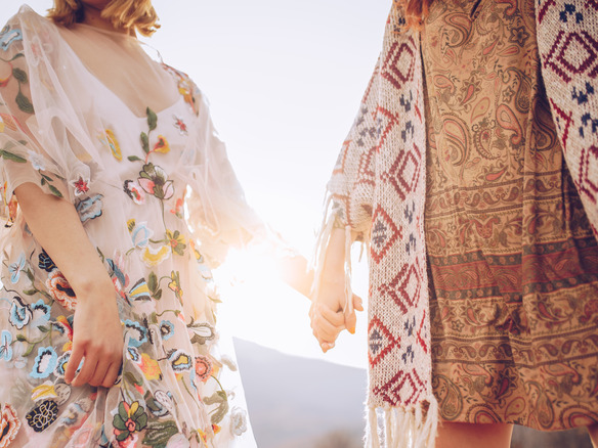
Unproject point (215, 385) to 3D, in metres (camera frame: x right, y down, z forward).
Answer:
(-0.19, 0.37, 1.01)

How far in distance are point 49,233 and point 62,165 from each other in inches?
5.6

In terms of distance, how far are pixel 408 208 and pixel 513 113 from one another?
25 centimetres

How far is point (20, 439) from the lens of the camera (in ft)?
2.32

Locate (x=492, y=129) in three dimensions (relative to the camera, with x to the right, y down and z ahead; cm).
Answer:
(33, -16, 81)

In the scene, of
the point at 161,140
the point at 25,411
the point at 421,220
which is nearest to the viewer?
the point at 25,411

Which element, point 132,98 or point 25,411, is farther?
point 132,98

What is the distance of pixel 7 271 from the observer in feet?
2.74

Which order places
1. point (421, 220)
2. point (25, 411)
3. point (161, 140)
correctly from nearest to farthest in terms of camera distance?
point (25, 411) < point (421, 220) < point (161, 140)

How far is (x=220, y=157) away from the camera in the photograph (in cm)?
134

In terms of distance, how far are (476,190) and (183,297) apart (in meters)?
0.66

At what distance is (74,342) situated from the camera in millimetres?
726

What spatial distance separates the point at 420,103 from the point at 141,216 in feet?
2.06

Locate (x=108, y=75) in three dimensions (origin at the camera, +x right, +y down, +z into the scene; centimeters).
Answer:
(-46, -36, 106)

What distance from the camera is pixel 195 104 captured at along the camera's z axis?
1.30m

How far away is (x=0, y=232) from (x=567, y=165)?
1.06 metres

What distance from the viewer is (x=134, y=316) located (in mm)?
844

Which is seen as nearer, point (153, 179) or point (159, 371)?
point (159, 371)

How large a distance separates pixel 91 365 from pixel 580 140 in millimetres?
844

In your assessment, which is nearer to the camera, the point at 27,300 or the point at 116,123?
the point at 27,300

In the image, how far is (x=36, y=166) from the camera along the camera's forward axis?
80 centimetres

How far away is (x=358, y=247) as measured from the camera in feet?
3.67

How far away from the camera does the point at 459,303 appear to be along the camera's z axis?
32.5 inches
